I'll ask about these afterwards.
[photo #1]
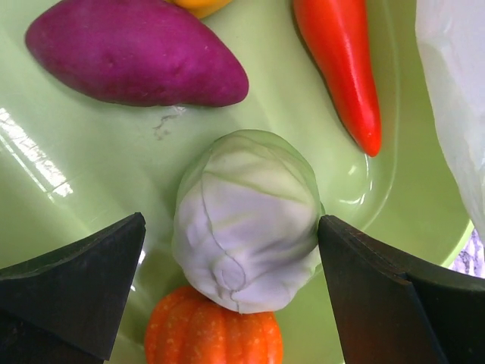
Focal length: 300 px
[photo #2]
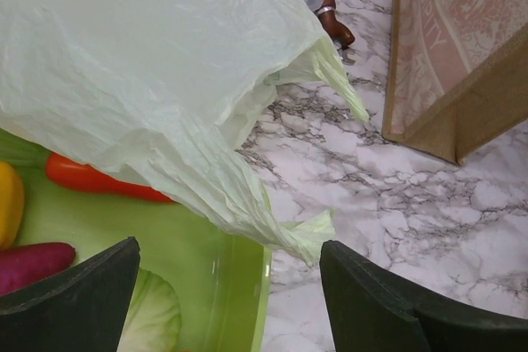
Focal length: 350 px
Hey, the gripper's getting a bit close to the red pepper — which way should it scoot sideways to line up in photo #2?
left

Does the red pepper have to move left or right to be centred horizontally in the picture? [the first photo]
left

